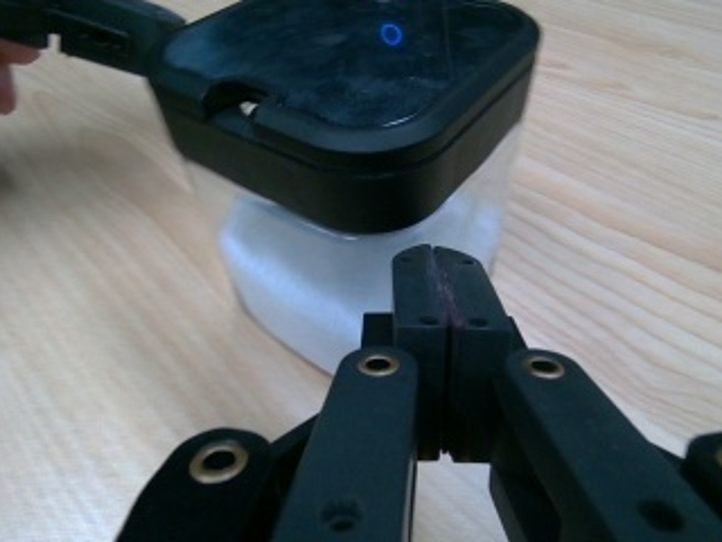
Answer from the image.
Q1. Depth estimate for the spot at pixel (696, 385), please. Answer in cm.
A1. Roughly 14.0 centimetres from the viewpoint.

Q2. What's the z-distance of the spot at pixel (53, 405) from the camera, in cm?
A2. About 14.9 centimetres from the camera.

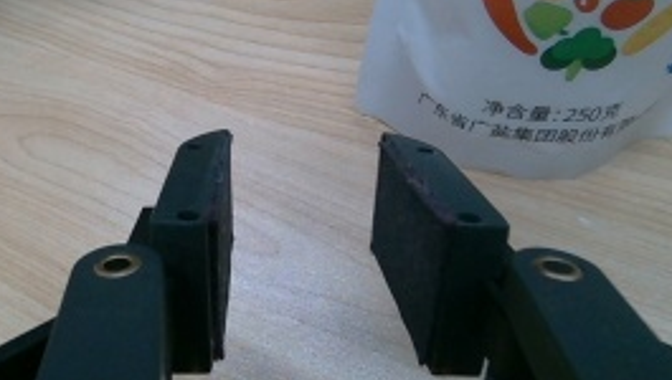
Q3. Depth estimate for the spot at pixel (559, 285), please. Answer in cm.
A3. Roughly 7.0 centimetres from the viewpoint.

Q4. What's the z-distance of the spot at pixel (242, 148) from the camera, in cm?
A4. About 18.0 centimetres from the camera.

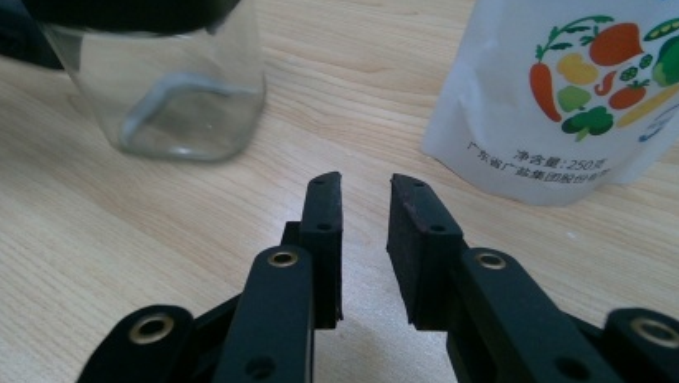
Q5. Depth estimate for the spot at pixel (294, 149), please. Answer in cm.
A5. Roughly 18.4 centimetres from the viewpoint.

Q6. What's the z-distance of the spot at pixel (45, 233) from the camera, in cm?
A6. About 14.5 centimetres from the camera.

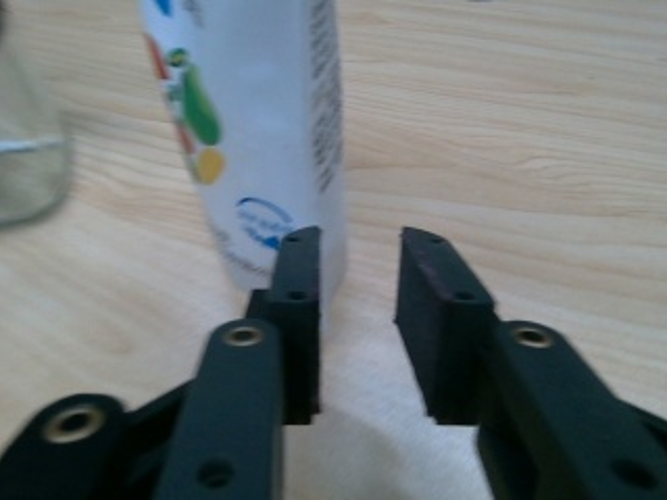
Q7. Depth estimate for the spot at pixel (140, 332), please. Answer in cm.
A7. Roughly 14.8 centimetres from the viewpoint.

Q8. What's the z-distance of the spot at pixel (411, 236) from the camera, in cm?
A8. About 9.5 centimetres from the camera.

